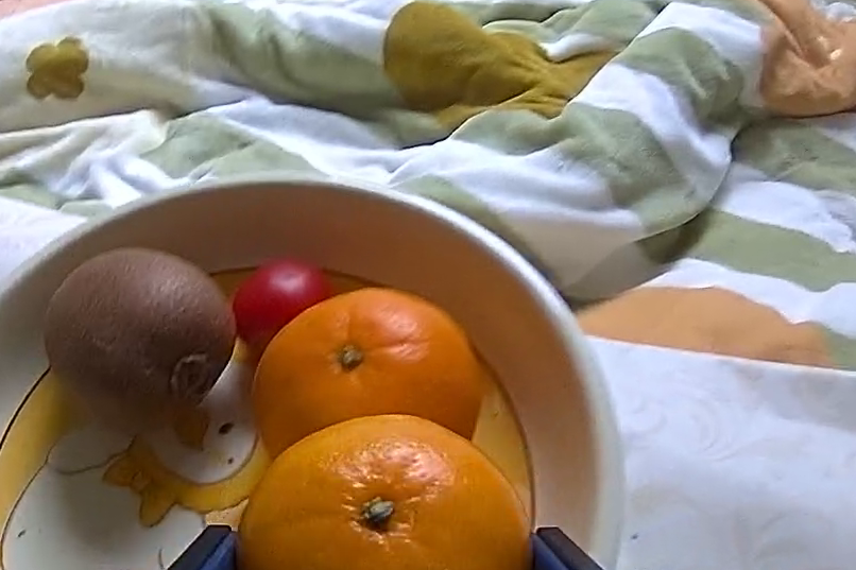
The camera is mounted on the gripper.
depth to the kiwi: 20.5 centimeters
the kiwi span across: 5.0 centimeters
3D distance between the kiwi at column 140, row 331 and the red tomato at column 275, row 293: 4.2 centimeters
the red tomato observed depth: 22.7 centimeters
